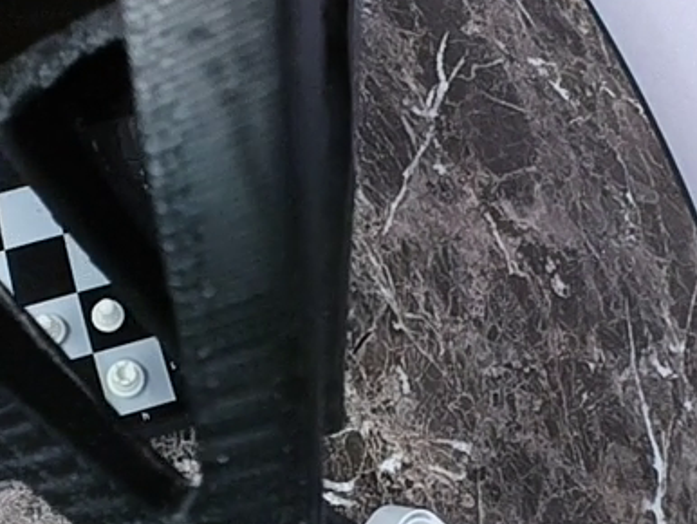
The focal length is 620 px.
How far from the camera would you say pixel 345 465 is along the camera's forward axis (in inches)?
12.46

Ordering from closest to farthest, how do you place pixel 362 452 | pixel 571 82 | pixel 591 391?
1. pixel 362 452
2. pixel 591 391
3. pixel 571 82

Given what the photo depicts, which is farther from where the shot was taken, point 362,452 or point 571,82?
point 571,82

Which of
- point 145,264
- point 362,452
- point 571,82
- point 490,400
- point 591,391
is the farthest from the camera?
point 571,82

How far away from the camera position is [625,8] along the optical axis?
0.494m

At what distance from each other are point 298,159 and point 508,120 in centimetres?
41.0

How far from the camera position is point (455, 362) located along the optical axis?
0.354 m

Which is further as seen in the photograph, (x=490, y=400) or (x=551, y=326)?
(x=551, y=326)

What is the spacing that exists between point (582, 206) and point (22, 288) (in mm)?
361

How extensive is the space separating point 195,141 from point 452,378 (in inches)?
12.96

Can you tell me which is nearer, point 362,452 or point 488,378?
point 362,452

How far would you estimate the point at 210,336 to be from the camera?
0.144 feet

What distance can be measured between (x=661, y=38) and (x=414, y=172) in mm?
286

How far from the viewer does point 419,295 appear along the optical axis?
1.175ft

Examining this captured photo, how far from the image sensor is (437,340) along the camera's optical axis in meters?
0.354

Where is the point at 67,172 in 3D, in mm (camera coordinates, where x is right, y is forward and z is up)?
(-43, 89, 15)

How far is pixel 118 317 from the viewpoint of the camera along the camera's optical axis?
282 mm

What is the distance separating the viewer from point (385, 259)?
0.358m

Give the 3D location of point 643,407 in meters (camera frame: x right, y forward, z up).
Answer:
(0.207, 0.391, -0.096)

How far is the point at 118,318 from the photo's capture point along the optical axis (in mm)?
282

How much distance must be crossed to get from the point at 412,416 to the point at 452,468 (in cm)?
3.9

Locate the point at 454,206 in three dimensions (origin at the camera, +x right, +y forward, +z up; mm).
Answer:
(66, 384, 35)

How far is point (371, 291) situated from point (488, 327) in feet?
0.254
